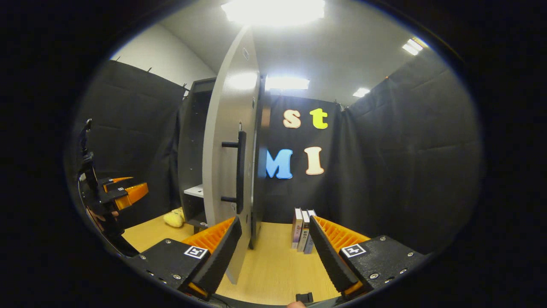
Please determine how far apart the spot at column 280, row 143 and the spot at column 264, row 238 are. Answer in centimetres. Roughly is fine. Number only. Answer: 89
Please determine how far apart the spot at column 315, row 169 and the spot at column 376, row 220 are. Answer in centimetres. Roughly is fine. Number only. Answer: 73
Please determine how far apart the spot at column 313, row 196 and the spot at column 227, row 248 are. Answer in centimetres. Roughly is fine. Number only. Answer: 115
Work out how far the spot at column 264, row 238 is from the camera's viewpoint. Answer in centimetres. Roughly is fine. Number only. Answer: 71
Give me the range from the camera to the spot at column 227, row 248. Answer in centimetres. Roughly is fine. Number only. Answer: 9
Can you see whether the spot at column 342, row 240 or the spot at column 315, row 169 is farther from the camera? Answer: spot at column 315, row 169
